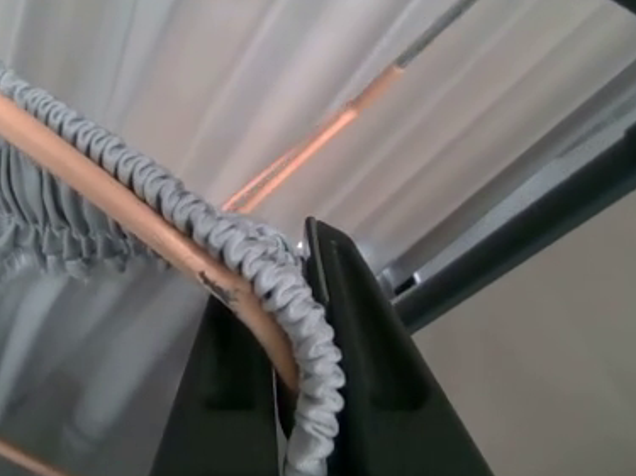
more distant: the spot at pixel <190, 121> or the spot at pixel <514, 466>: The spot at pixel <514, 466>
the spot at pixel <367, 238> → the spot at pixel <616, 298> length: 65cm
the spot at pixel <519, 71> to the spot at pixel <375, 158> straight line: 35cm
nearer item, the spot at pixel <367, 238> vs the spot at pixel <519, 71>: The spot at pixel <519, 71>
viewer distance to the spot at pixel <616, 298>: 123cm
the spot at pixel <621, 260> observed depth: 124cm
